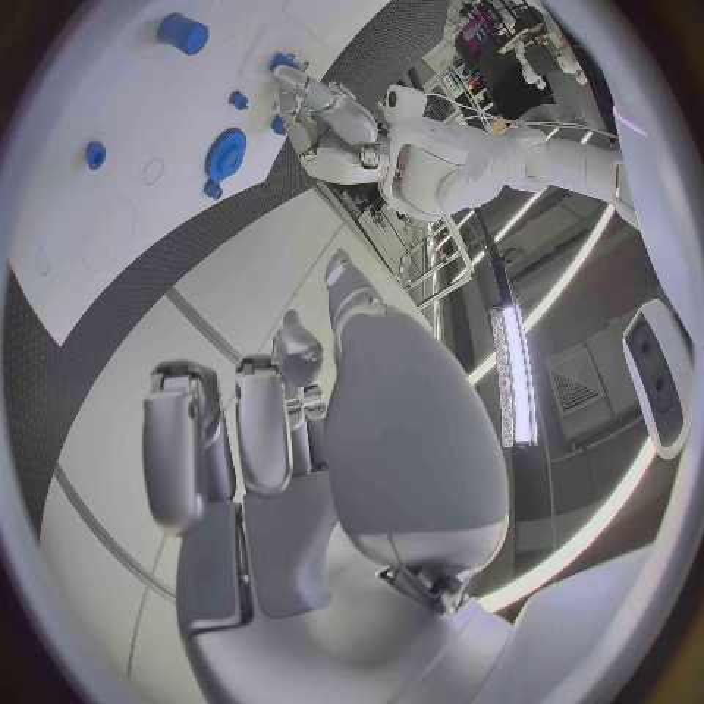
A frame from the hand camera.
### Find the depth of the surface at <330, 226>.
128.1 centimetres from the camera.

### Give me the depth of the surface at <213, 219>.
Maybe 26.8 centimetres.

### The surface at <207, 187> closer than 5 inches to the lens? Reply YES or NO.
NO

